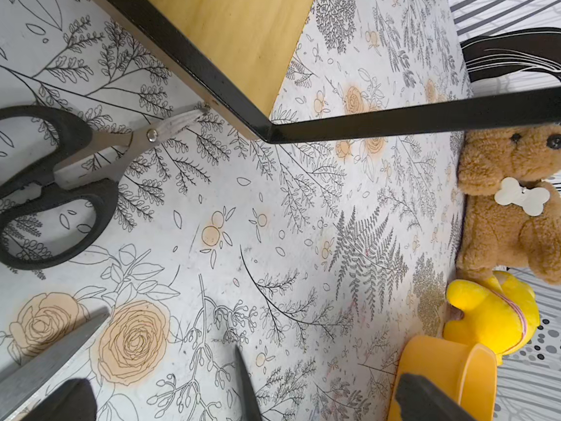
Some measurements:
Between the spot at (x=187, y=393) and the spot at (x=54, y=156), which is at greater depth?
=> The spot at (x=187, y=393), by depth.
How far is the spot at (x=291, y=39) from where the picture was taken? A rough figure will do.
=> It's about 21 centimetres away.
If I'm looking through this camera, how far away is the spot at (x=531, y=175)? A rough figure will do.
=> 47 centimetres.
Going by depth from the camera, is the spot at (x=381, y=348) the nearer one relative to the spot at (x=238, y=85)?
=> no
